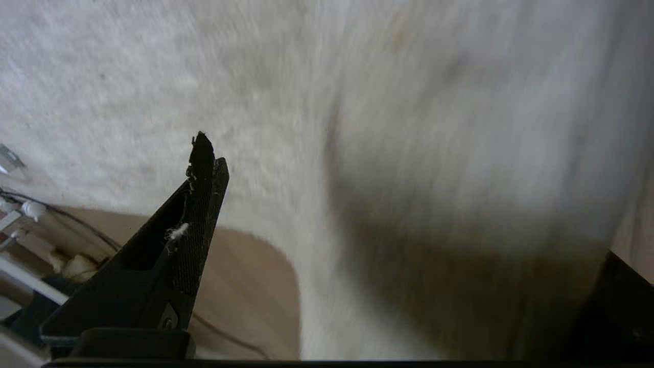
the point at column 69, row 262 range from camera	48.8 inches
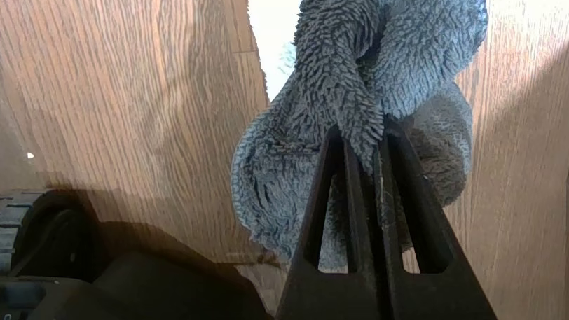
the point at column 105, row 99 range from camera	18.9 inches
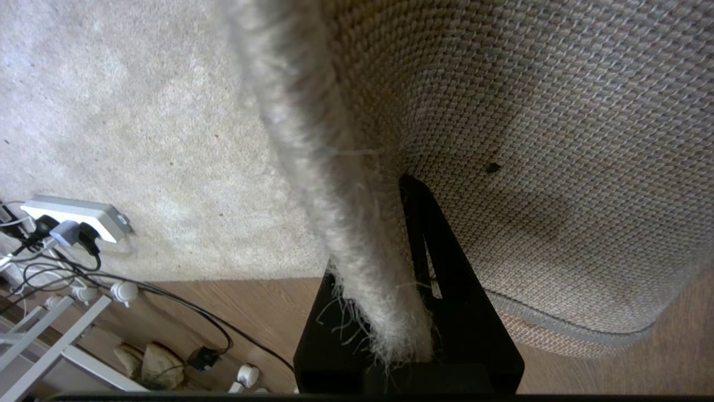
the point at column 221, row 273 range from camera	22.3 inches
